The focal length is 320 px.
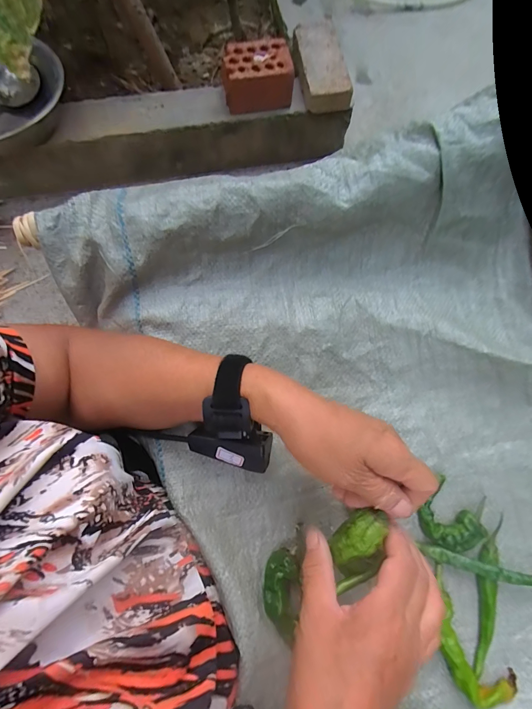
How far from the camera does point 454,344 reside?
0.329 metres

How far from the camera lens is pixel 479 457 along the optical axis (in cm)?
32.8

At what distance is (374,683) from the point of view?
0.184m

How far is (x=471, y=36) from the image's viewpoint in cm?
108.5

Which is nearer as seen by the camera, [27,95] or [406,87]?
[27,95]

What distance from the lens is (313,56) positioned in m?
0.784

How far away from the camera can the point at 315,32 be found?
0.804m

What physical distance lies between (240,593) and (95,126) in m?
0.949

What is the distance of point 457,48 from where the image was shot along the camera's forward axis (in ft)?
3.539

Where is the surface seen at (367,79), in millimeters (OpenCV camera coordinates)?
(329, -889, 1036)

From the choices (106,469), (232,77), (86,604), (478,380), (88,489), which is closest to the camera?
(86,604)

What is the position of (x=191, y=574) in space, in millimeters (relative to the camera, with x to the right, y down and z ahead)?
(-57, 169, 246)

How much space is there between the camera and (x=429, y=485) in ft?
0.729

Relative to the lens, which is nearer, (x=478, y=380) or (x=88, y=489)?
(x=88, y=489)

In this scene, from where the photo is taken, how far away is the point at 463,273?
1.198 feet

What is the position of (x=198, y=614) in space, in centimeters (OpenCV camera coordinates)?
(-4.8, 18.5, 22.9)

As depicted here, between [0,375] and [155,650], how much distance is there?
19.5cm

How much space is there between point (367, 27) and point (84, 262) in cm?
141.2

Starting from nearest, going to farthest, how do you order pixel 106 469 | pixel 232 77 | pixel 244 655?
pixel 106 469, pixel 244 655, pixel 232 77

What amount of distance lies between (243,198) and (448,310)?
251 millimetres

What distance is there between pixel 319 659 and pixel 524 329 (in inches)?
14.35

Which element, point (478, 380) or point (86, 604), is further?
point (478, 380)

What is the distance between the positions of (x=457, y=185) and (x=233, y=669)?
46.9 centimetres
